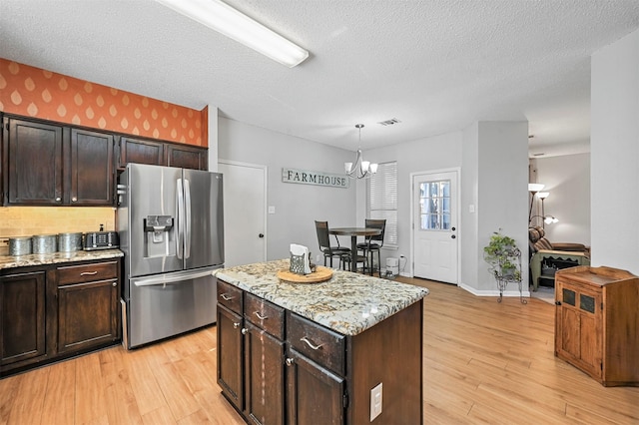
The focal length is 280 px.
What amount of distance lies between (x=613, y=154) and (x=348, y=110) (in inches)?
104

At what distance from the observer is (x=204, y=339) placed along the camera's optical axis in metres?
2.93

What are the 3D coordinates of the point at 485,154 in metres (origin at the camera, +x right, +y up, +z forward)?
(2.54, 0.89, 4.29)

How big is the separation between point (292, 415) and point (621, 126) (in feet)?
10.5

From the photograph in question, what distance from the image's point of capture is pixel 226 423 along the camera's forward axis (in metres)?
1.76

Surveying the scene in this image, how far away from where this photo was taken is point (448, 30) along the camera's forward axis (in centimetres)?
211

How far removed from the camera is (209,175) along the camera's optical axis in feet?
10.3

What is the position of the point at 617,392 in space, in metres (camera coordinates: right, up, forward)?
(2.12, -1.28, 2.00)

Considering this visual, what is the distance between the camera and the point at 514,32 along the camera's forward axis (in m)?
2.15

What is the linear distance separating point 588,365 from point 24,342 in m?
4.51

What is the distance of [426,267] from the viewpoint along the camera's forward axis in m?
5.26

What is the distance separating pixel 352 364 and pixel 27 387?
264 centimetres

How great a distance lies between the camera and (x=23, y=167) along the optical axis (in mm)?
2504

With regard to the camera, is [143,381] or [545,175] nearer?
[143,381]

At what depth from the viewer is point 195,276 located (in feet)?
9.95

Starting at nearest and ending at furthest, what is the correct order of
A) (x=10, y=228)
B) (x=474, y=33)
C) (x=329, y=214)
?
(x=474, y=33) → (x=10, y=228) → (x=329, y=214)

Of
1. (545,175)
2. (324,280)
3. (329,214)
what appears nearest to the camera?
(324,280)

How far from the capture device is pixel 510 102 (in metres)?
3.54

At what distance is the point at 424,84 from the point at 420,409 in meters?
2.92

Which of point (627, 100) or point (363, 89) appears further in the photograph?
point (363, 89)

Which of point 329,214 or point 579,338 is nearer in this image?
point 579,338

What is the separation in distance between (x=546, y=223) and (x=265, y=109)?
736 cm

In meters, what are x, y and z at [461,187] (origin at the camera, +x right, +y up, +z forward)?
(2.38, 0.43, 4.71)
